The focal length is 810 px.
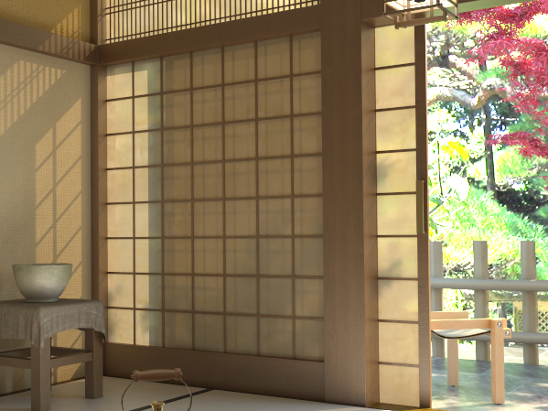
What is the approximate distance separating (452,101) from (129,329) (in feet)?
20.8

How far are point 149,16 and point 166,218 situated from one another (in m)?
1.43

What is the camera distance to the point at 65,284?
15.7 ft

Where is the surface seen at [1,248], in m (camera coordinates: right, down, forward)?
(-1.73, 0.27, 5.05)

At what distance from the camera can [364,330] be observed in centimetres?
469

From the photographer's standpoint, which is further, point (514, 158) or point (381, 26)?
point (514, 158)

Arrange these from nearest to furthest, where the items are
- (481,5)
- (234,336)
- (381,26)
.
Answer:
(481,5)
(381,26)
(234,336)

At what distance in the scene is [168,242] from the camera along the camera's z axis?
5.53 metres

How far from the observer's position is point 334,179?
189 inches

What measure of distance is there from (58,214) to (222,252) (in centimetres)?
119

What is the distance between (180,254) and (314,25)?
175cm

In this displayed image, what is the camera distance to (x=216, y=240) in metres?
5.33

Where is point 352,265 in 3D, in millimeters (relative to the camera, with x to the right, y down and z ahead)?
(453, 350, 4739)

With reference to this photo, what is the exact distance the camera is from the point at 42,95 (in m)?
5.40

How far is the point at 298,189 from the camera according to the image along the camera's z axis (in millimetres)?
5036

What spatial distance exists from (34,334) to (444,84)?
748 cm

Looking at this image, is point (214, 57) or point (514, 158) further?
point (514, 158)

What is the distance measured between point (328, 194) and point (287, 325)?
872 millimetres

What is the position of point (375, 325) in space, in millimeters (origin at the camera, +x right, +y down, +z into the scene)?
(595, 706, 4822)

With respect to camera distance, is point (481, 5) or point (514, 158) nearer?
point (481, 5)

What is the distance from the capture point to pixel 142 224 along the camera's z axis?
18.5ft

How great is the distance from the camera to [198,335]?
212 inches

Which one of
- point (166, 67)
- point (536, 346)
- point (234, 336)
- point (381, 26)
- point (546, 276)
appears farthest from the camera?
point (546, 276)
